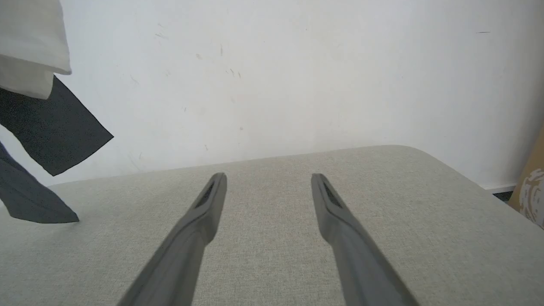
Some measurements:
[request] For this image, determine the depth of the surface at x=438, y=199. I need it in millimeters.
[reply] 317 millimeters
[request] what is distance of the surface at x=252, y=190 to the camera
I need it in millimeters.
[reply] 379 millimeters
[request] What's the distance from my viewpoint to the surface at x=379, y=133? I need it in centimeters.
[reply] 62.3 centimeters
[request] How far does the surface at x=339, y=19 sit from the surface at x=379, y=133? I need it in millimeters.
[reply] 326 millimeters
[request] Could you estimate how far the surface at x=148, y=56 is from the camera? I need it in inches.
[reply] 20.9 inches
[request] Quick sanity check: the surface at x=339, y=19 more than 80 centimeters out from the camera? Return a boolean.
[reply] false
